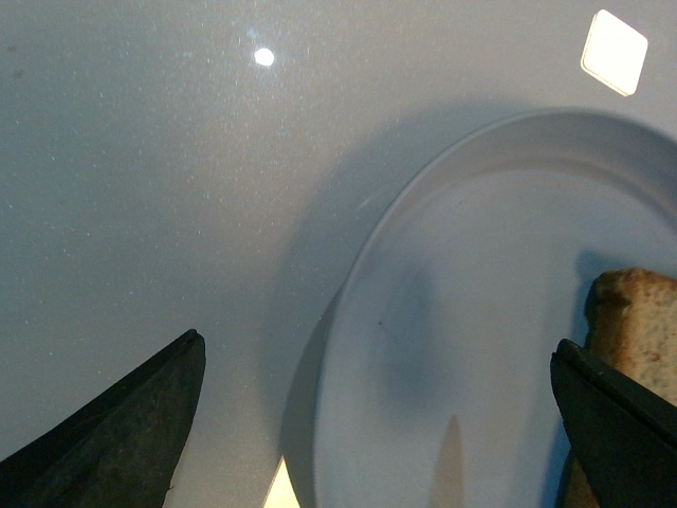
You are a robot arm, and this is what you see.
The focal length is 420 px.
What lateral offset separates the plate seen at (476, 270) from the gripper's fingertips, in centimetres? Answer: right 4.1 centimetres
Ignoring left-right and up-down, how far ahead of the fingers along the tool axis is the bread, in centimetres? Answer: 4.2 centimetres
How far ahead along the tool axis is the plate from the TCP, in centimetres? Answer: 5.3 centimetres
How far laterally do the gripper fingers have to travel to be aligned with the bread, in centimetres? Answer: right 9.4 centimetres
